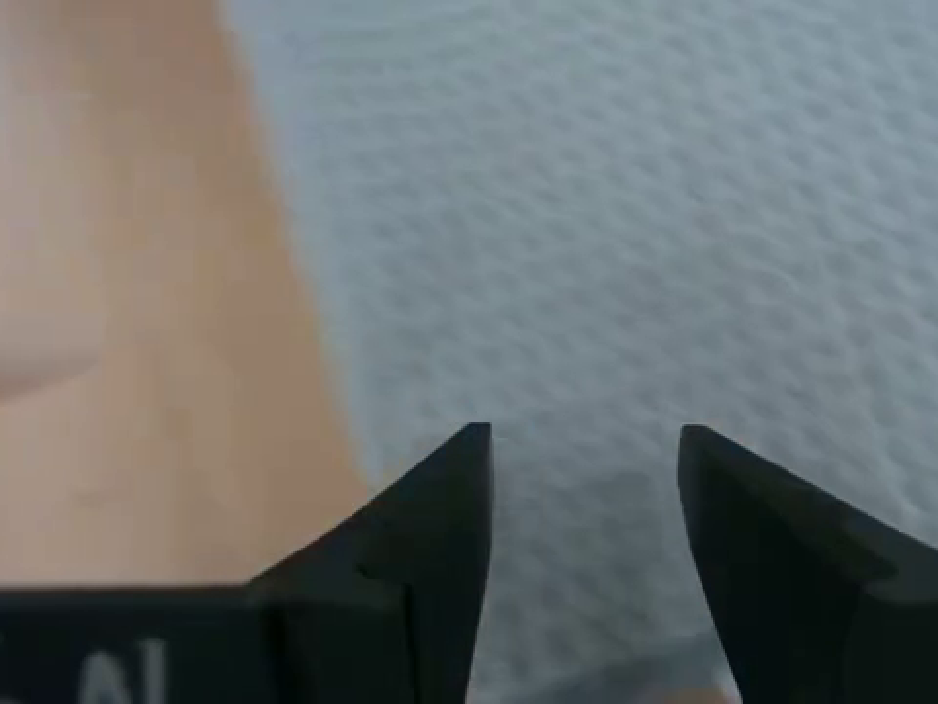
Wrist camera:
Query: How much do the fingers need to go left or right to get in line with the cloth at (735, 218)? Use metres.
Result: Right 0.03 m.
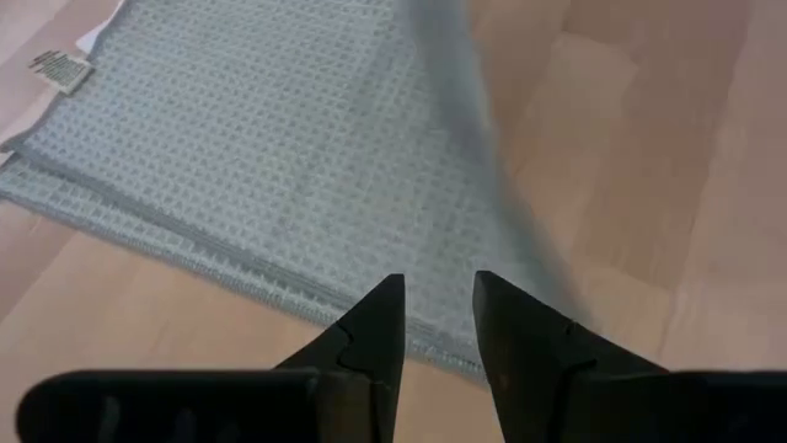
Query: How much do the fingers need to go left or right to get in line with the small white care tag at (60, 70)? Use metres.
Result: Left 0.24 m.
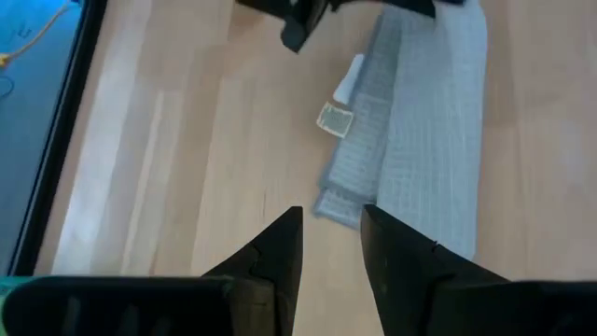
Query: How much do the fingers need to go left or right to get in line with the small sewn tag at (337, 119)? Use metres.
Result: Right 0.02 m.
